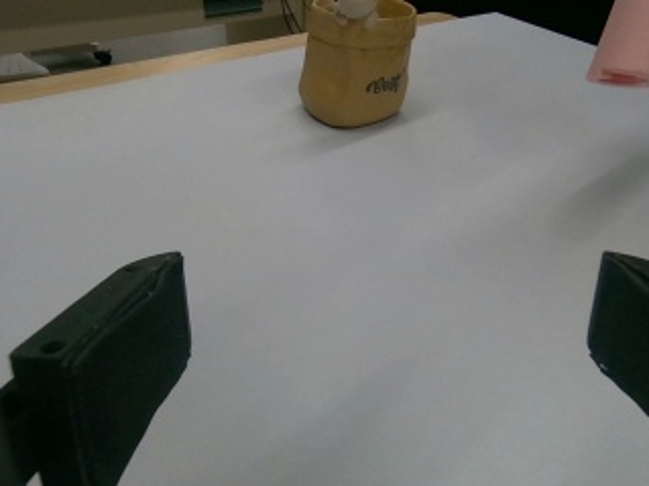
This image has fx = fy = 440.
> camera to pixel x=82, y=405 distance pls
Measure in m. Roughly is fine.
0.06 metres
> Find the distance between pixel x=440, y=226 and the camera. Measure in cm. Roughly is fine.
25 centimetres
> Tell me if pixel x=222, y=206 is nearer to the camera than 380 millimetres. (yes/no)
Yes
